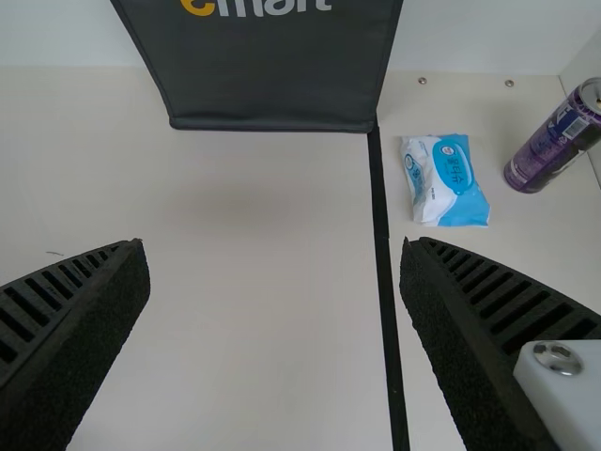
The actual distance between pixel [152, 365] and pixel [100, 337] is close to 36.3 cm.
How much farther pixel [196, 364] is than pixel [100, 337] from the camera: 32.0 cm.
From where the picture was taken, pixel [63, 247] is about 46.1 cm away.
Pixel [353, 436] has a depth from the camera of 37.7 cm.
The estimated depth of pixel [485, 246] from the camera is 46.9 cm.
